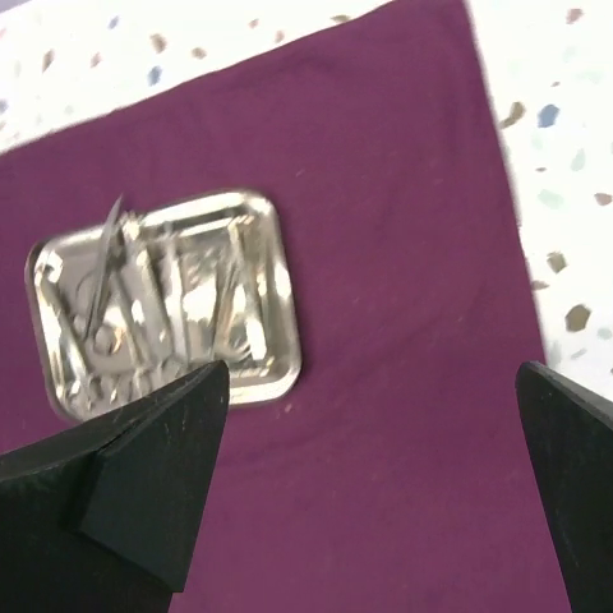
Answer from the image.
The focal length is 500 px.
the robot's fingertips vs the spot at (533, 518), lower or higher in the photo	Higher.
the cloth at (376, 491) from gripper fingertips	256 mm.
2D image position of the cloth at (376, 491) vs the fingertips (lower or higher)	Lower.
